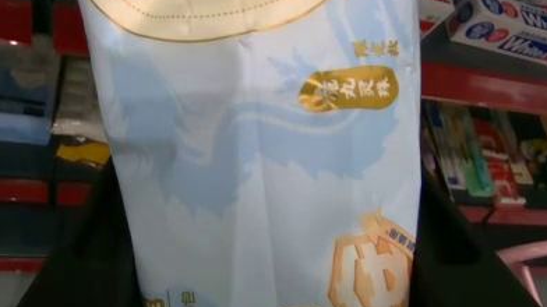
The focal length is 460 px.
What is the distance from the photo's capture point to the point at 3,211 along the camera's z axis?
95.9 centimetres

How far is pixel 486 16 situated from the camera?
0.469m

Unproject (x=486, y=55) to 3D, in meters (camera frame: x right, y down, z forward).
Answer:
(0.219, -0.103, 0.499)

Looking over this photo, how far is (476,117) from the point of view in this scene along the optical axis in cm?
105.0

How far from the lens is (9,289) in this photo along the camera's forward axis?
980mm

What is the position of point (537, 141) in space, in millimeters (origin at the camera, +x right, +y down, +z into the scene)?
(587, -27, 1093)

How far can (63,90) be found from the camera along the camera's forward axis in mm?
698

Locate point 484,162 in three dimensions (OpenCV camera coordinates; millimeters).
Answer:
(432, 19, 999)

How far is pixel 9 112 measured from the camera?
0.644 metres

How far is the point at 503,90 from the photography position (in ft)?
1.669

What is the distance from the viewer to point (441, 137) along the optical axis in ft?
3.249

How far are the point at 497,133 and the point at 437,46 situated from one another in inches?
26.17

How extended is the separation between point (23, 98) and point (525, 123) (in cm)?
106.0

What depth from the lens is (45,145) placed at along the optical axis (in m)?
0.682
